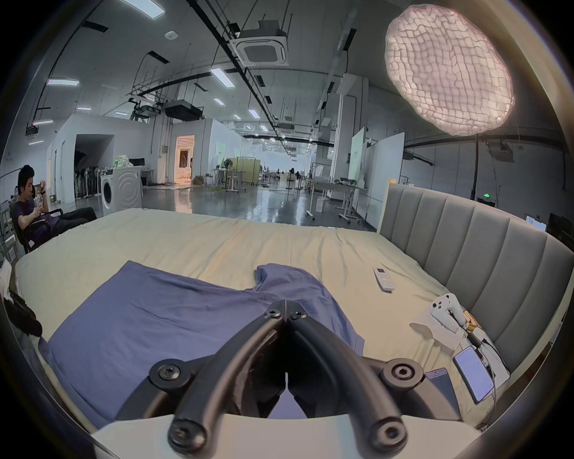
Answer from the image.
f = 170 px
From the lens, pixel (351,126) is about 16 feet away.
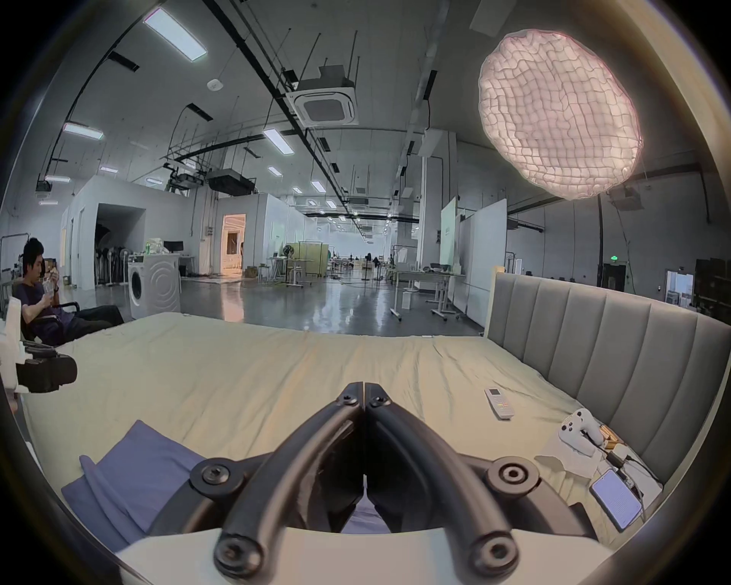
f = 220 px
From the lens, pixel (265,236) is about 21 feet away.
